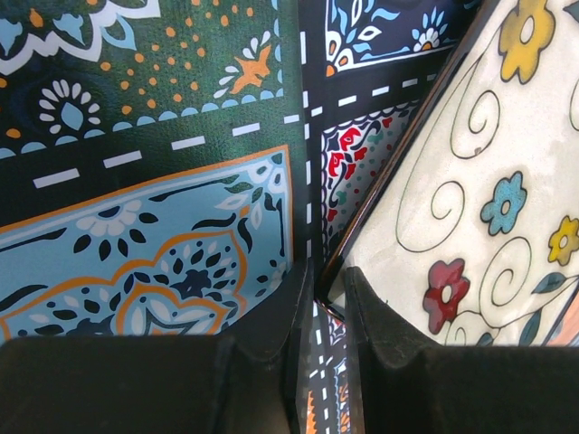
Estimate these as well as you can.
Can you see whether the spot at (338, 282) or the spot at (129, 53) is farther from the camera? the spot at (338, 282)
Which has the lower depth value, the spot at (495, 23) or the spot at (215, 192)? the spot at (215, 192)
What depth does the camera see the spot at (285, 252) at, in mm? 144 millimeters
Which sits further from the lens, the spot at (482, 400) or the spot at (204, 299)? the spot at (204, 299)
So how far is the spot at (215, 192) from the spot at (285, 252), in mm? 39 millimeters
